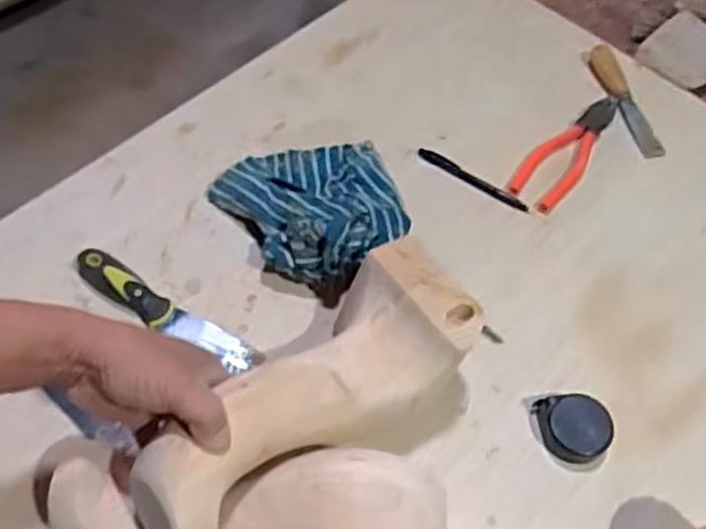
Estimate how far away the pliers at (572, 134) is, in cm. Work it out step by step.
Edges: (616, 108), (536, 205)
Physical span across the view ≈ 13.9 cm
Apparent span = √((616 - 536)² + (205 - 108)²) = 126 px
Focal length ≈ 730 px
Distance = focal length · physical span / apparent span = 730 · 13.9 / 126 = 80.5 cm
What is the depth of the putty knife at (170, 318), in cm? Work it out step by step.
Edges: (77, 255), (251, 367)
Physical span across the view ≈ 19.1 cm
Apparent span = √((251 - 77)² + (367 - 255)²) = 207 px
Distance = focal length · physical span / apparent span = 730 · 19.1 / 207 = 67.4 cm
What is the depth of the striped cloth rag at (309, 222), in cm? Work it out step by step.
Edges: (252, 238), (380, 156)
Physical span across the view ≈ 15.1 cm
Apparent span = √((380 - 252)² + (238 - 156)²) = 152 px
Distance = focal length · physical span / apparent span = 730 · 15.1 / 152 = 72.5 cm
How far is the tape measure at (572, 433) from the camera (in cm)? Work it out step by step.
Edges: (538, 429), (614, 429)
Physical span across the view ≈ 6.6 cm
Apparent span = 614 - 538 = 76 px
Distance = focal length · physical span / apparent span = 730 · 6.6 / 76 = 63.4 cm
